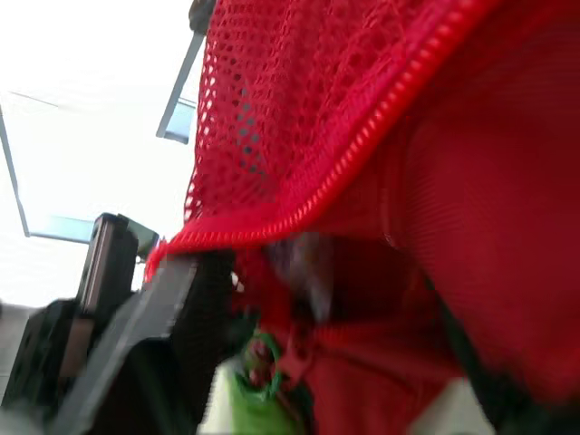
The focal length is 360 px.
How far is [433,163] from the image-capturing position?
0.208ft

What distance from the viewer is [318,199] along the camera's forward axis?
6.6 centimetres

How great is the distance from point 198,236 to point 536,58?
0.074m

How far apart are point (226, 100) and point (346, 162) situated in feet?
0.245

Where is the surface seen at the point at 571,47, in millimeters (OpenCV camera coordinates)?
(50, -30, 61)

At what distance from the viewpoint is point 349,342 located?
0.123 m

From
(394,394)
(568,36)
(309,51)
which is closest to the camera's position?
(568,36)

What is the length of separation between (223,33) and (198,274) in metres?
0.104

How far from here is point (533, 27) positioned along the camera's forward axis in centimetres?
6.1

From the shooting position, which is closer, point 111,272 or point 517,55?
point 517,55

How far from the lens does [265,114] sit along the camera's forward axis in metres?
0.105

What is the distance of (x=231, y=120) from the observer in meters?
0.117

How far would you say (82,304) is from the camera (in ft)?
0.472

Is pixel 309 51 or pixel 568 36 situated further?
pixel 309 51

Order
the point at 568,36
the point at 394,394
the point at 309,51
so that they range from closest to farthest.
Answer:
the point at 568,36
the point at 309,51
the point at 394,394

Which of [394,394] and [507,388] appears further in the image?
[394,394]

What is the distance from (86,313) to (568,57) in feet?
0.552

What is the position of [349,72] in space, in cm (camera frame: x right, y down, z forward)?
(1.3, -3.0, 7.3)

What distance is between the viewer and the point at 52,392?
12.8 cm

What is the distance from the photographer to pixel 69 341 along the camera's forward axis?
13.4cm

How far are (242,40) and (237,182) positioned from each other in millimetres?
56

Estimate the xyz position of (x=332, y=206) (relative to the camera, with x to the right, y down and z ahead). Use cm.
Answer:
(0.9, -0.2, 6.9)
